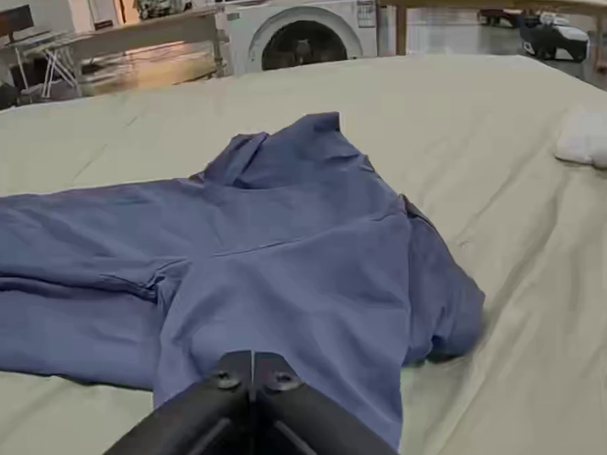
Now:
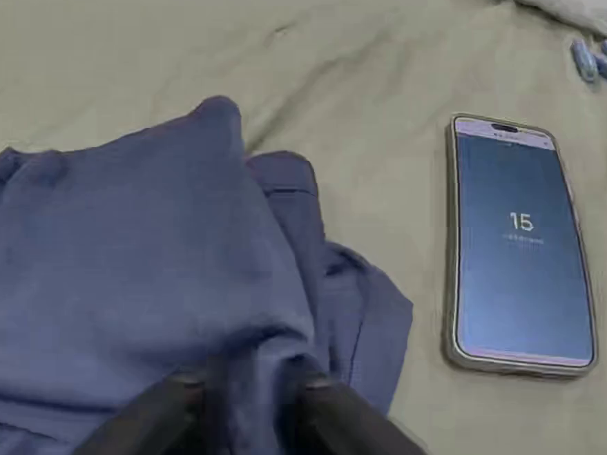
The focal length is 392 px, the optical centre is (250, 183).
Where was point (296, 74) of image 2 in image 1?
[491, 302]
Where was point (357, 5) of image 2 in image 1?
[517, 205]
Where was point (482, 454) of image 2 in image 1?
out of view
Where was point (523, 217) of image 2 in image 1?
out of view
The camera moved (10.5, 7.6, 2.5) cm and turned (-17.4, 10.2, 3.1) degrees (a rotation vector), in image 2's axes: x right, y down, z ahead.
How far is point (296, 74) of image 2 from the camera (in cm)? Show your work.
Match in image 1: (491, 302)
Lens distortion: too large to triangulate
Estimated depth ≈ 27.8 cm
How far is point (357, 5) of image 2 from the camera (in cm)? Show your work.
Match in image 1: (517, 205)
Lens distortion: too large to triangulate
Estimated depth ≈ 36.1 cm
